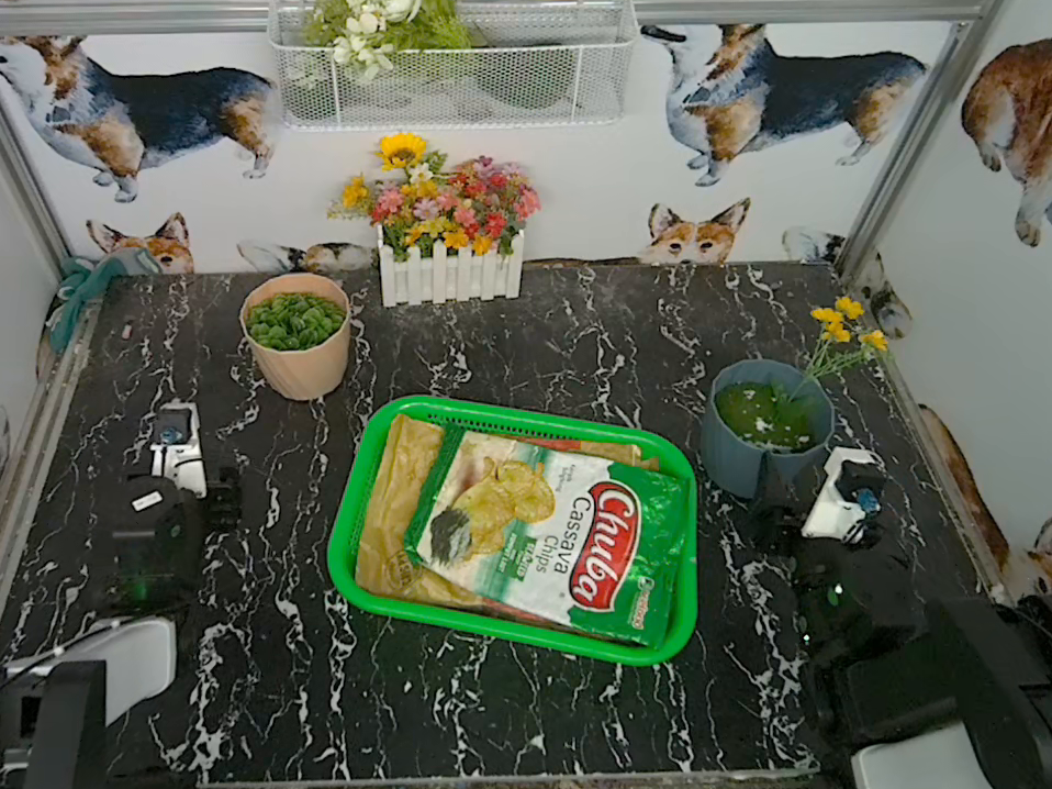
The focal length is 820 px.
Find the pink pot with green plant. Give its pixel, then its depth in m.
(297, 326), 1.019 m
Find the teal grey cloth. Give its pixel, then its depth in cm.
(100, 310), 121.2 cm
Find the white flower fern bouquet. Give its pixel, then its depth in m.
(384, 4), 0.799 m
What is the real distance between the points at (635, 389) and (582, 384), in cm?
7.0
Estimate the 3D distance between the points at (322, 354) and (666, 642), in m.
0.496
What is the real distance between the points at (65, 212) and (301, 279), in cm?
38.1
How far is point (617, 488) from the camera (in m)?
0.880
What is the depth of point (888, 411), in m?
1.082
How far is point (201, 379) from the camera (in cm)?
112.3
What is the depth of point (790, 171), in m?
1.155
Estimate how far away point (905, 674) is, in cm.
60.7
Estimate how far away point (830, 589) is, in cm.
70.4
